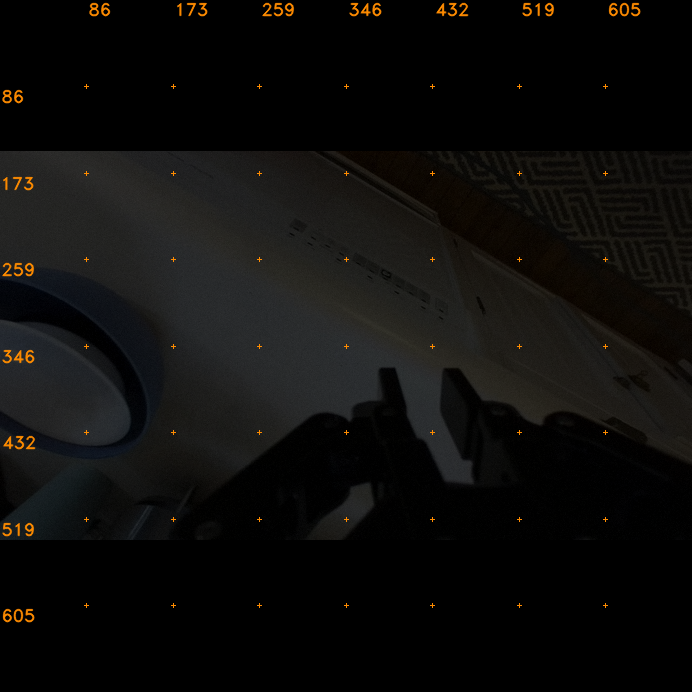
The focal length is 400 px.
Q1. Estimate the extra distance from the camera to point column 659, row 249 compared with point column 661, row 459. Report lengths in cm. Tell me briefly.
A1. Looks like 102.4cm.

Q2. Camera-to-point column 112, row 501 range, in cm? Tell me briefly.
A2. 49.4cm, roughly.

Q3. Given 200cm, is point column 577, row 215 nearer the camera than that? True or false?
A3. True

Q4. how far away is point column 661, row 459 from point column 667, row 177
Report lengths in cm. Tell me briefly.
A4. ~128.7cm

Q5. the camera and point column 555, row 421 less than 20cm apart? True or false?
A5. True

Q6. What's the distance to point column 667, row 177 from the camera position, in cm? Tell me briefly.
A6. Around 103.6cm.

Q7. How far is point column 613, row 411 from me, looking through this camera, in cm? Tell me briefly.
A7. Looks like 60.5cm.

